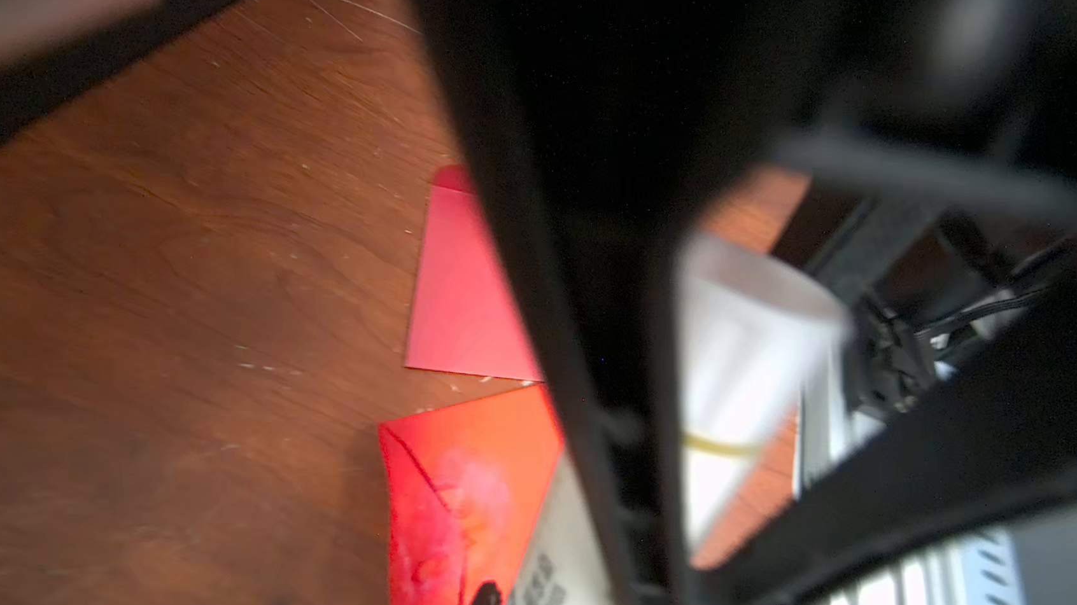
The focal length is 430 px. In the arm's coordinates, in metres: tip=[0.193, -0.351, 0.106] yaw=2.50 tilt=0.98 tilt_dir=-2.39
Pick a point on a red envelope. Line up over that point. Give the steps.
Red envelope: at (473, 455)
Where the gripper would land: (509, 589)
Offset right in the image ~ -0.020 m
Offset up in the image ~ 0.050 m
Image right, in the arm's axes = (cos(yaw), sin(yaw)) = (cos(2.50), sin(2.50)) = (-0.801, 0.598)
Image up, in the arm's axes = (-sin(yaw), cos(yaw)) = (-0.598, -0.801)
Move = offset right * image right + offset up * image up = -0.020 * (-0.801, 0.598) + 0.050 * (-0.598, -0.801) = (-0.014, -0.052) m
Goal = tip + move = (0.193, -0.351) + (-0.014, -0.052) = (0.179, -0.403) m
Distance to move = sqrt((-0.014)**2 + (-0.052)**2) = 0.054 m
Lined up to begin with (within 0.02 m)? 0.054 >= 0.02, so no
